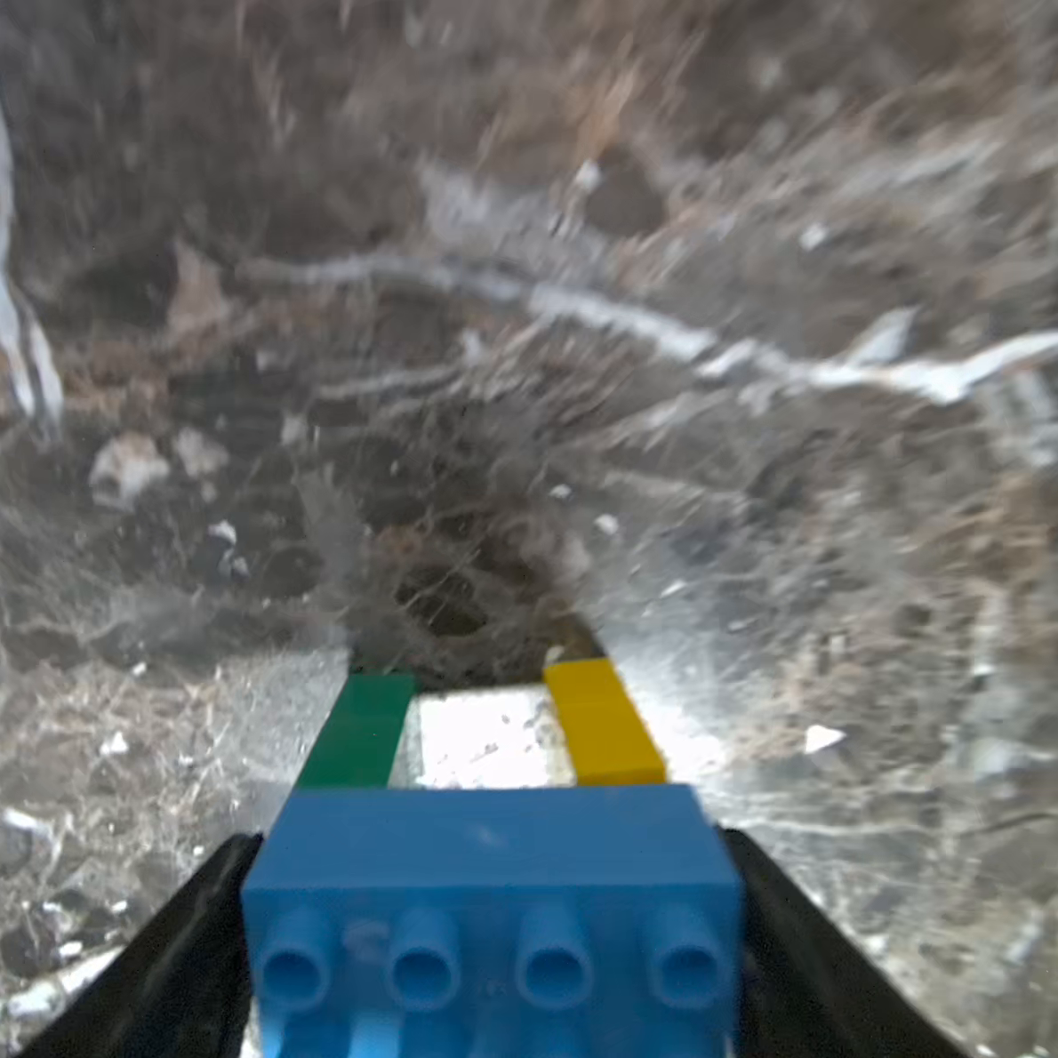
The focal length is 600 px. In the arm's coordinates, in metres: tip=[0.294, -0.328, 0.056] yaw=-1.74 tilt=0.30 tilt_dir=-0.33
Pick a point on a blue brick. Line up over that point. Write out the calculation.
Blue brick: at (492, 887)
Where the gripper would land: (467, 721)
Gap right in the picture ≈ 0.001 m
Gap up in the picture ≈ 0.011 m (measured parallel to the ground, though from here the point appears below the landing spot)
Picture right, in the arm's axes = (cos(yaw), sin(yaw)) = (cos(-1.74), sin(-1.74)) = (-0.168, -0.986)
Picture up, in the arm's axes = (-sin(yaw), cos(yaw)) = (0.986, -0.168)
Move = gap right × picture right + gap up × picture up = 0.001 × (-0.168, -0.986) + 0.011 × (0.986, -0.168) = (0.011, -0.003) m
New position = tip + move = (0.294, -0.328) + (0.011, -0.003) = (0.305, -0.331) m
Length of the move = √(0.011² + (-0.003)²) = 0.011 m
Lined up before the move (within 0.02 m)? 0.011 < 0.02, so yes
